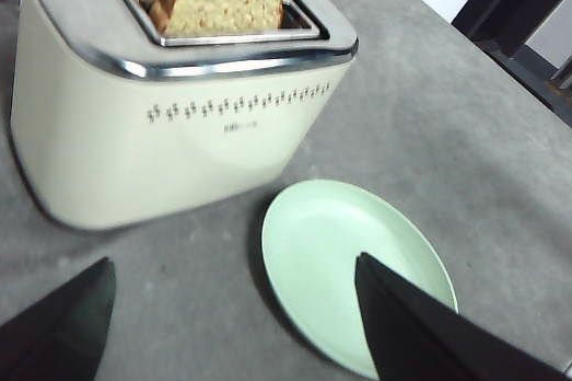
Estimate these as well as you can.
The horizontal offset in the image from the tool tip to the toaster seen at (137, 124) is 65 mm to the left.
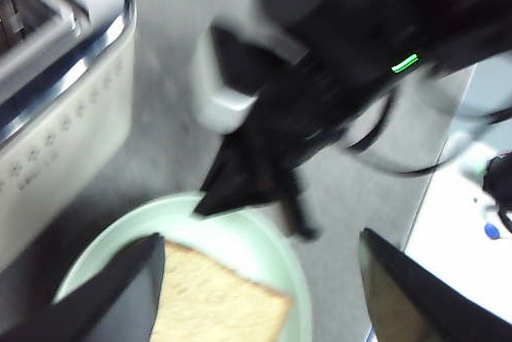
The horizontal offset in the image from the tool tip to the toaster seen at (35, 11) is 149 mm to the left.
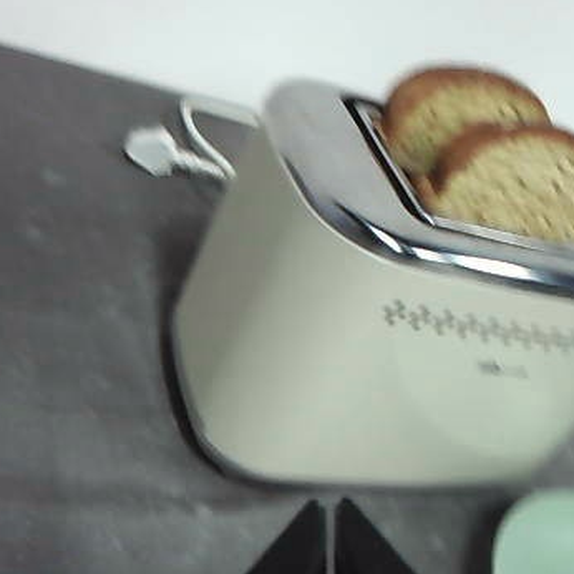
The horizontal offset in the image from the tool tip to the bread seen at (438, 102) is 54 mm to the right.
